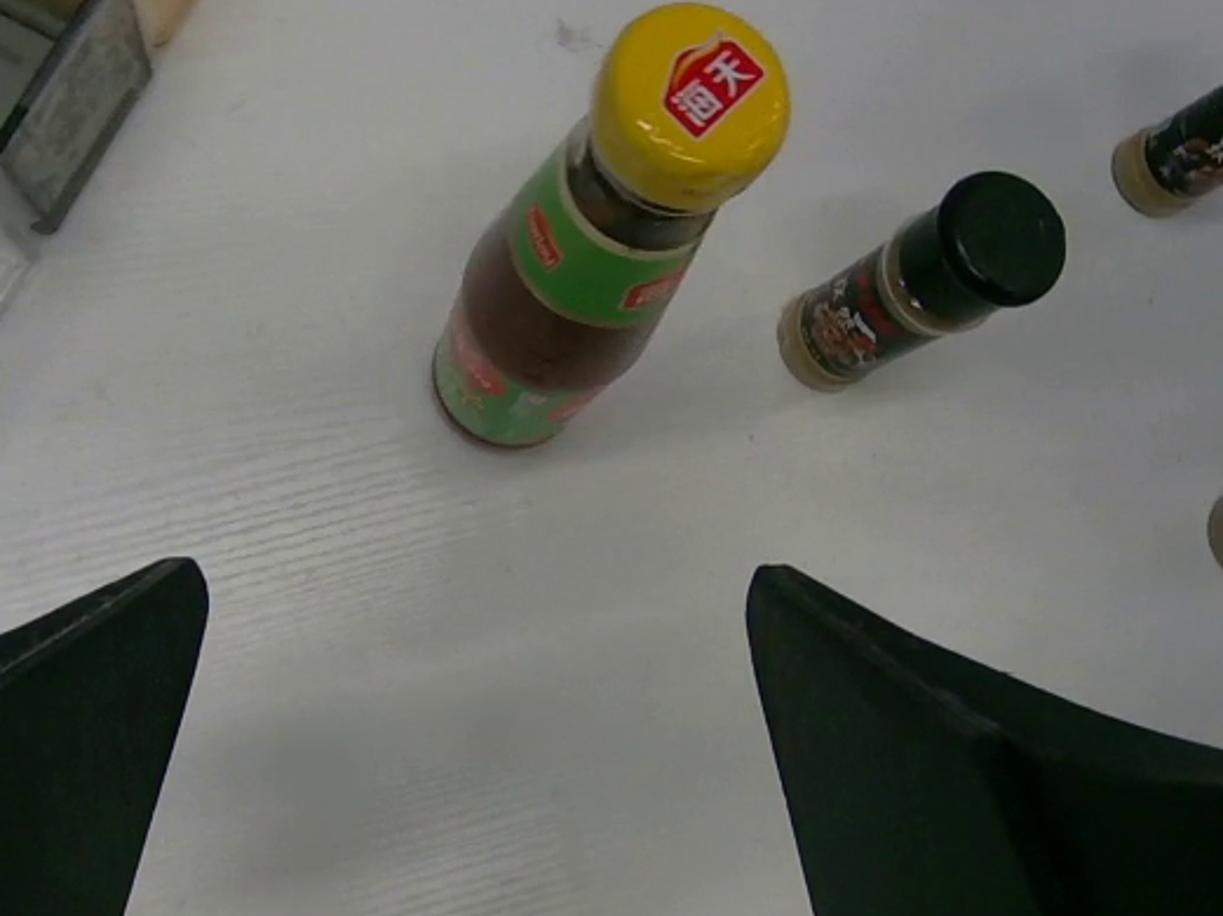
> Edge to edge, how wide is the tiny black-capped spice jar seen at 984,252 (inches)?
Roughly 1.3 inches.
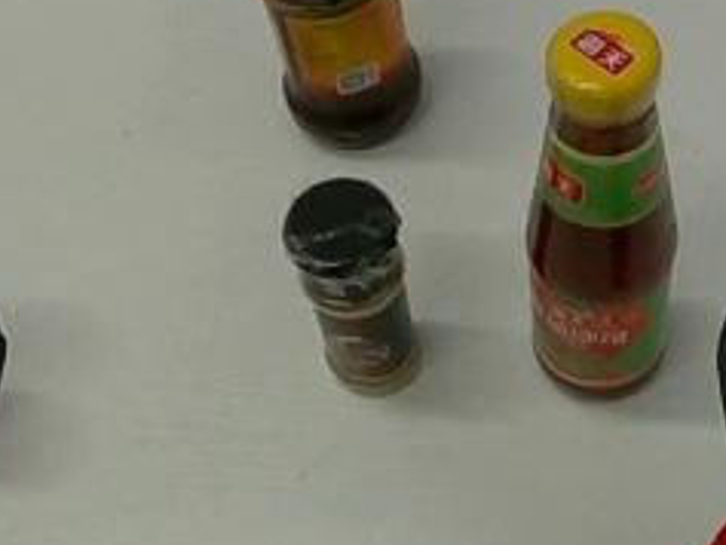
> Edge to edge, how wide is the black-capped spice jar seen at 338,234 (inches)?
Roughly 1.4 inches.
